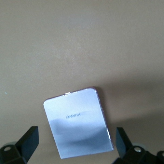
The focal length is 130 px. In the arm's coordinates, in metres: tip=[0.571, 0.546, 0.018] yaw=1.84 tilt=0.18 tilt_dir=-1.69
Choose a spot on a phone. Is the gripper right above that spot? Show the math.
Phone: pixel (79, 122)
Spot straight below the gripper: (80, 127)
Error right in the image ≈ -0.001 m
Error up in the image ≈ 0.008 m
Image right, in the arm's axes = (cos(yaw), sin(yaw)) = (cos(1.84), sin(1.84)) = (-0.266, 0.964)
Image up, in the arm's axes = (-sin(yaw), cos(yaw)) = (-0.964, -0.266)
Move = error right · image right + error up · image up = -0.001 · (-0.266, 0.964) + 0.008 · (-0.964, -0.266) = (-0.007, -0.003) m
New position = tip + move = (0.571, 0.546) + (-0.007, -0.003) = (0.564, 0.543) m
Length of the move = √((-0.007)² + (-0.003)²) = 0.008 m
Lined up (within 0.02 m)? 0.008 < 0.02, so yes
